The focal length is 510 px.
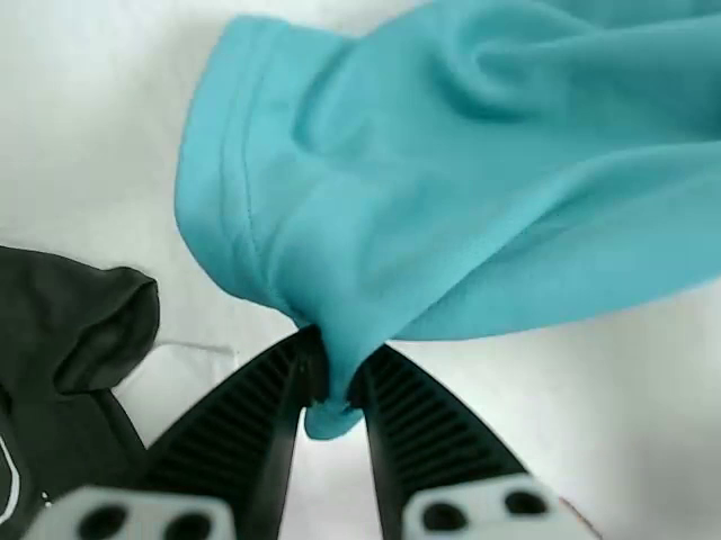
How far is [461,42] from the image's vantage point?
0.699 feet

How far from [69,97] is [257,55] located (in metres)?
0.096

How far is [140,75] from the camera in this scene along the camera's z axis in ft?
0.764

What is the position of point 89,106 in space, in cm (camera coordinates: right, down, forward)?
(-11.9, -7.3, 23.8)

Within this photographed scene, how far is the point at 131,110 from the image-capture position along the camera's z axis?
237mm

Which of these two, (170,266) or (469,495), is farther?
(170,266)

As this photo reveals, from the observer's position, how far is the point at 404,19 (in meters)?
0.214

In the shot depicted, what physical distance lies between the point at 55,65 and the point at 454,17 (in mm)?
178

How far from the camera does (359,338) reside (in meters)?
0.128

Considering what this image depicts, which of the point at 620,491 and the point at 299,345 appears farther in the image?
the point at 620,491

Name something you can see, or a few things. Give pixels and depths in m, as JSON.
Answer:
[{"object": "black garment", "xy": [80, 336], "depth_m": 0.250}]

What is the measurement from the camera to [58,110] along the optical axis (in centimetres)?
23.9

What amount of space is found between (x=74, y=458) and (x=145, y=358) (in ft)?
0.187

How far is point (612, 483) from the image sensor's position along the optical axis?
274 mm

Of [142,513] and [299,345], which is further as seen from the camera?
[299,345]

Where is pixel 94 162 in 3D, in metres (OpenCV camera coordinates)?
(-0.121, -0.048, 0.245)

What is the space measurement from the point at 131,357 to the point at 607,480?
0.258m

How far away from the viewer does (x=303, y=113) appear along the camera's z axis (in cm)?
21.0
